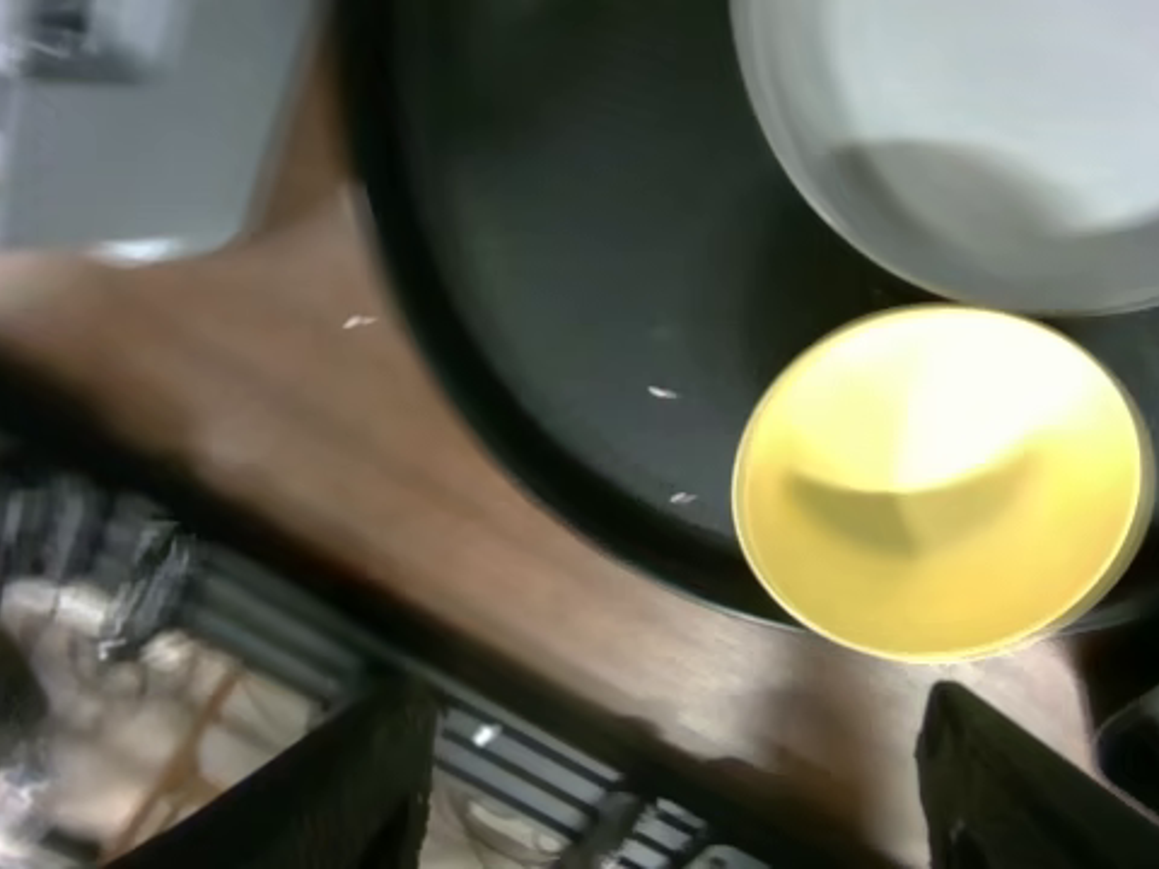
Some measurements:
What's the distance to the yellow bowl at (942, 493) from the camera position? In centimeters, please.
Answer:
About 28.2 cm from the camera.
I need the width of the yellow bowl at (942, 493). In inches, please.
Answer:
Somewhere near 4.7 in.
